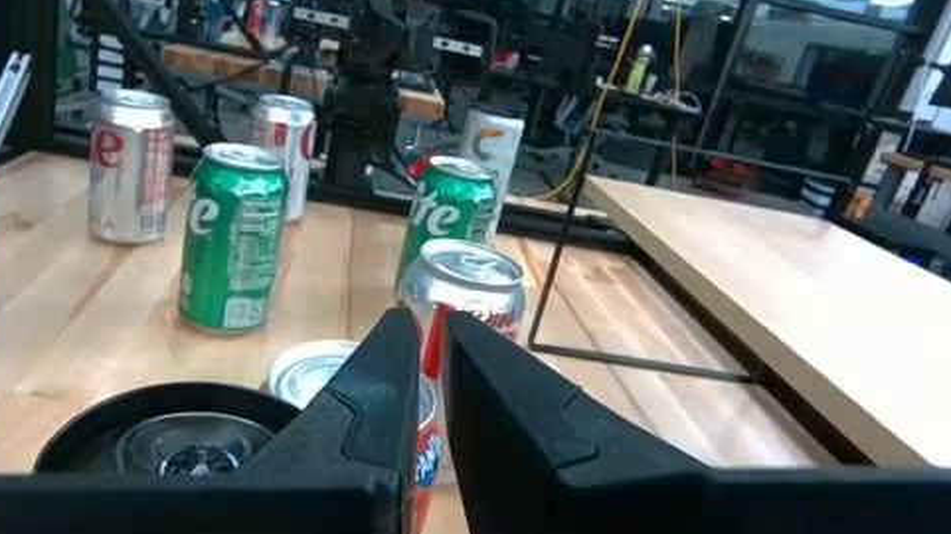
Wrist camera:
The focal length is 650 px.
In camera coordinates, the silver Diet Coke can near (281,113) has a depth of 62 centimeters.
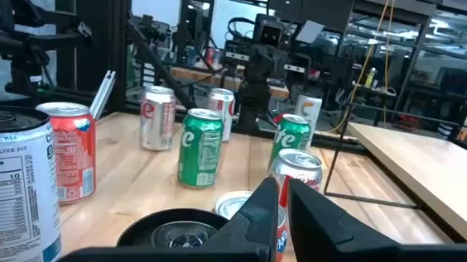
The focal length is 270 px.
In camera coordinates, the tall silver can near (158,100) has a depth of 51 centimeters.
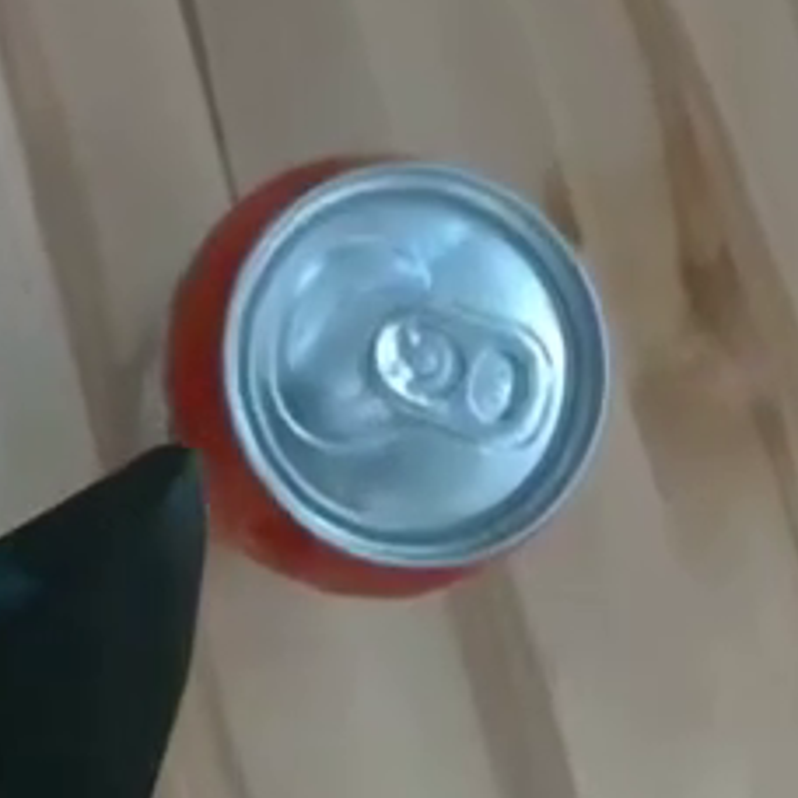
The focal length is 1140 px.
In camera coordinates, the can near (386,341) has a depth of 15 centimeters.
